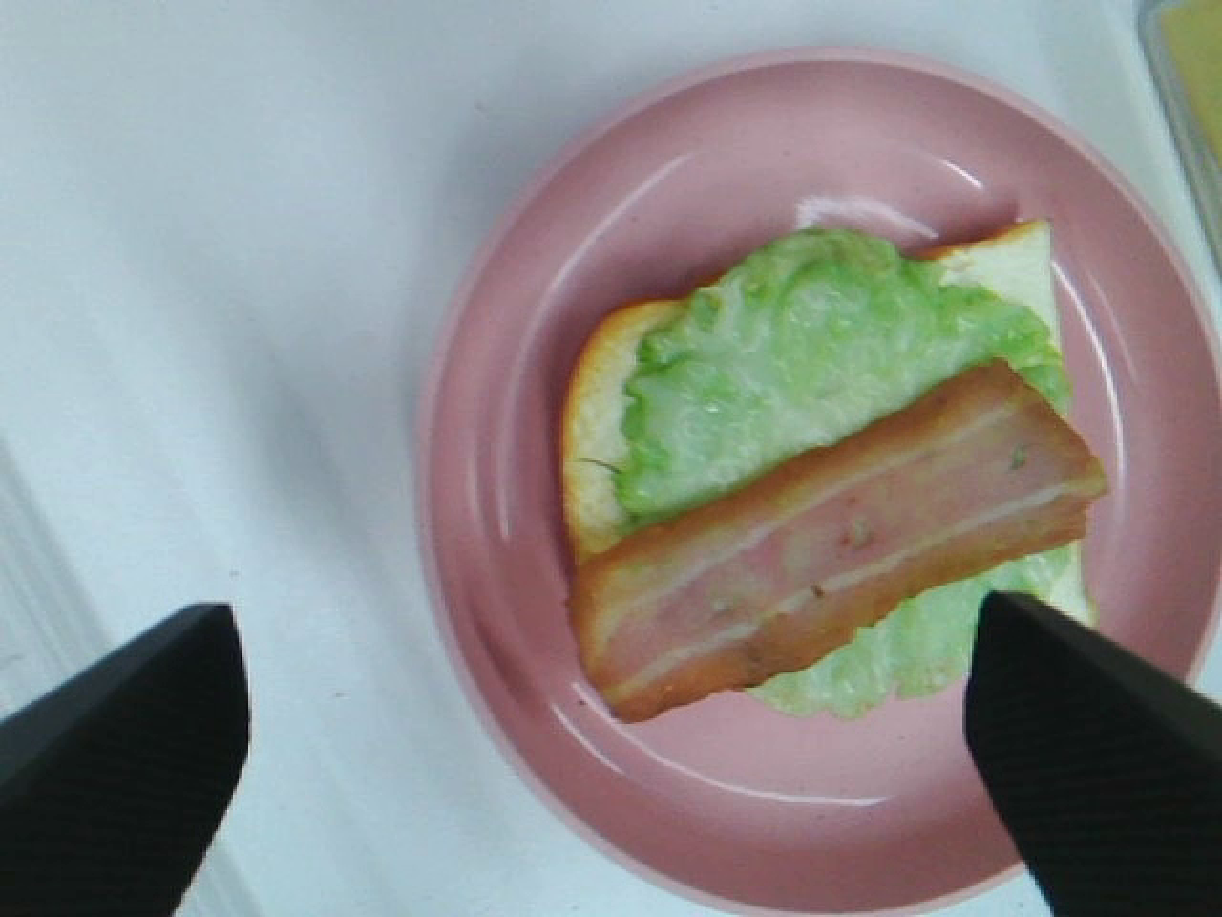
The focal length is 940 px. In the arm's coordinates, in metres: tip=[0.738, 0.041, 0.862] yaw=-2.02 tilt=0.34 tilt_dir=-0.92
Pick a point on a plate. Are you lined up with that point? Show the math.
Plate: at (745, 807)
Where the gripper would land: (523, 510)
Offset right in the picture ≈ 0.059 m
Offset up in the picture ≈ -0.078 m
Picture right, in the arm's axes = (cos(yaw), sin(yaw)) = (cos(-2.02), sin(-2.02)) = (-0.434, -0.901)
Picture up, in the arm's axes = (-sin(yaw), cos(yaw)) = (0.901, -0.434)
Move = offset right × picture right + offset up × picture up = 0.059 × (-0.434, -0.901) + (-0.078) × (0.901, -0.434) = (-0.096, -0.019) m
Goal = tip + move = (0.738, 0.041) + (-0.096, -0.019) = (0.642, 0.022) m
Distance to move = √((-0.096)² + (-0.019)²) = 0.098 m
Lined up (within 0.02 m)? 0.098 ≥ 0.02, so no
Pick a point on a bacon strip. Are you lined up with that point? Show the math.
Bacon strip: at (732, 593)
Where the gripper would land: (523, 510)
Offset right in the picture ≈ 0.046 m
Offset up in the picture ≈ -0.015 m
Picture right, in the arm's axes = (cos(yaw), sin(yaw)) = (cos(-2.02), sin(-2.02)) = (-0.434, -0.901)
Picture up, in the arm's axes = (-sin(yaw), cos(yaw)) = (0.901, -0.434)
Move = offset right × picture right + offset up × picture up = 0.046 × (-0.434, -0.901) + (-0.015) × (0.901, -0.434) = (-0.033, -0.035) m
Goal = tip + move = (0.738, 0.041) + (-0.033, -0.035) = (0.705, 0.006) m
Distance to move = √((-0.033)² + (-0.035)²) = 0.048 m
Lined up (within 0.02 m)? 0.048 ≥ 0.02, so no
